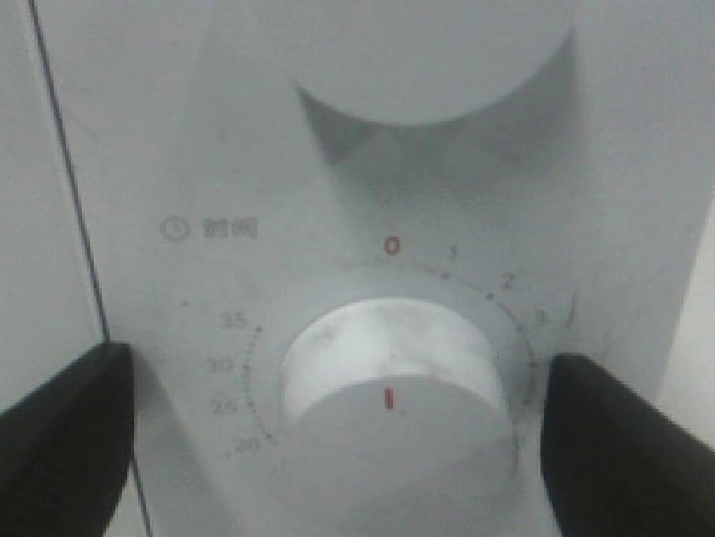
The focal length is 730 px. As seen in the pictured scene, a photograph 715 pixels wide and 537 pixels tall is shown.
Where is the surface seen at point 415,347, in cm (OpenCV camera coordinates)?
(0.8, 1.2, 10.9)

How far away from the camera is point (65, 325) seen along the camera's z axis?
11.6cm

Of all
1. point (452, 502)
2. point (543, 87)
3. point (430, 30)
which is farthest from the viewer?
point (452, 502)

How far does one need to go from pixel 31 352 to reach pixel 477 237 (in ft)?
0.24

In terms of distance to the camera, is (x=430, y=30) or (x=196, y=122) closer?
(x=430, y=30)

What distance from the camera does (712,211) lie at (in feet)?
1.25

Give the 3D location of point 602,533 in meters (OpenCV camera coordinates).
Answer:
(0.033, 0.036, 0.104)

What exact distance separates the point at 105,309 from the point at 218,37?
0.05 metres

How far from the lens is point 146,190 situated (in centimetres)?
10.3

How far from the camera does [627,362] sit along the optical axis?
0.412ft

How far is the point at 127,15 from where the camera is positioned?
0.292 feet

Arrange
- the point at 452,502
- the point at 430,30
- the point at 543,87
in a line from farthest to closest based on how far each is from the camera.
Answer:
the point at 452,502 → the point at 543,87 → the point at 430,30

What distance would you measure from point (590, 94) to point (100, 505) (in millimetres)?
88

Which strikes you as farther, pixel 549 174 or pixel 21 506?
pixel 549 174

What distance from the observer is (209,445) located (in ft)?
0.43

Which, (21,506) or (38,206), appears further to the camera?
(38,206)

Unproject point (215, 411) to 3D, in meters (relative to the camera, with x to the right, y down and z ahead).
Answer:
(-0.024, 0.024, 0.127)

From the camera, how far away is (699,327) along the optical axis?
0.31 meters

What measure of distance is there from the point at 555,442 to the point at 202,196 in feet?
0.22

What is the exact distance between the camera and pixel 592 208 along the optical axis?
0.11 metres

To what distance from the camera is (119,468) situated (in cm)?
11.3

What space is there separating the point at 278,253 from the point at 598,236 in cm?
4.8

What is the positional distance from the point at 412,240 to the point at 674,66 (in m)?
0.04
